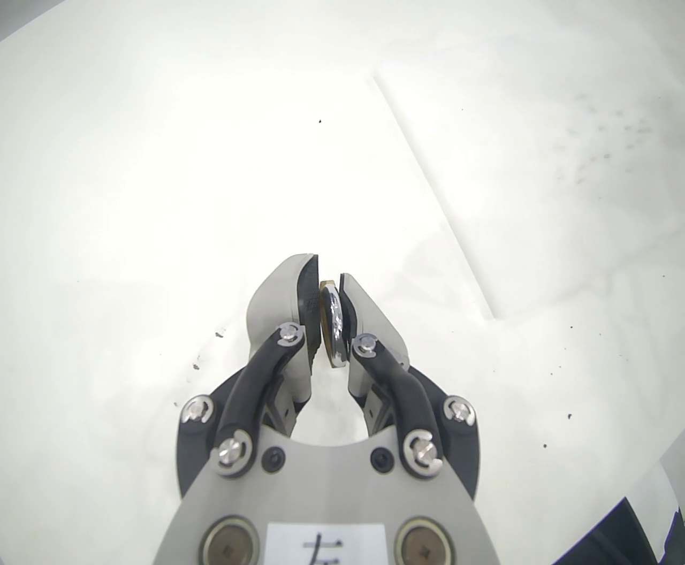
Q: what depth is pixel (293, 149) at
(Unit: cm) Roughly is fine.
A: 18 cm
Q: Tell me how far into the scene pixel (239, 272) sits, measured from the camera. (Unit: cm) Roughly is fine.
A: 17 cm
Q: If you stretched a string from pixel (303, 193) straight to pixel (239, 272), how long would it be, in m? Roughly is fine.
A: 0.07 m
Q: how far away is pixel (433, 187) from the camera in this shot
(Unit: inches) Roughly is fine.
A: 7 in
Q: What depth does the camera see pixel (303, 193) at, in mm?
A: 172 mm
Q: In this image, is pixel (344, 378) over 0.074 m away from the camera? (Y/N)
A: Y
